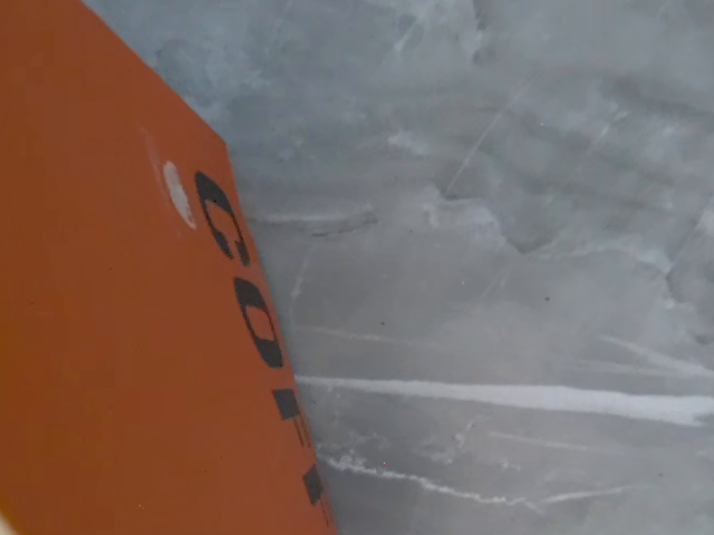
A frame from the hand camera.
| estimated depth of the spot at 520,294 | 0.165 m. |
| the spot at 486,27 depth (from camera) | 0.176 m. |
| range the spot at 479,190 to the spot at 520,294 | 0.023 m. |
